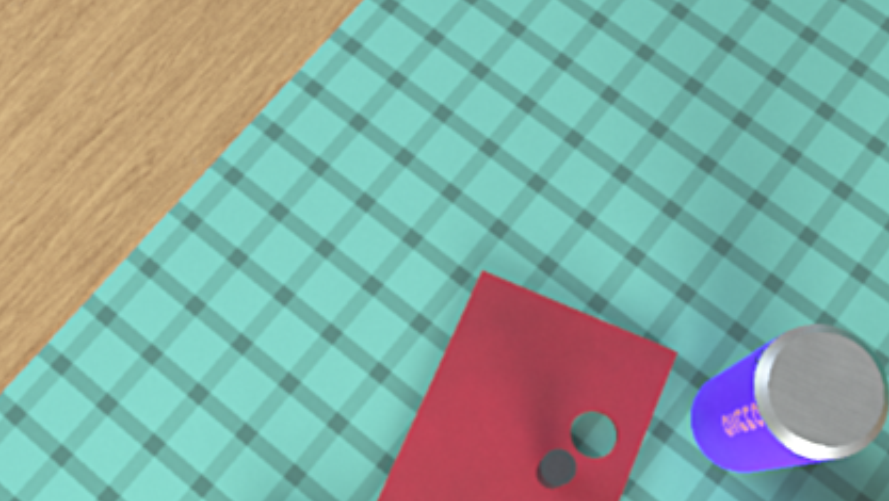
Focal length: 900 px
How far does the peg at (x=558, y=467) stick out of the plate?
0.064 m.
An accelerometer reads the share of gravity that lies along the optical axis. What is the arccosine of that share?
17 deg.
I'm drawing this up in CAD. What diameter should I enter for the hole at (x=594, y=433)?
0.025 m.
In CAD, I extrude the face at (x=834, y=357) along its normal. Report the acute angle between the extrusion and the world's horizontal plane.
90 deg.
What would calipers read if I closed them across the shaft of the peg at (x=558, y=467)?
0.016 m.
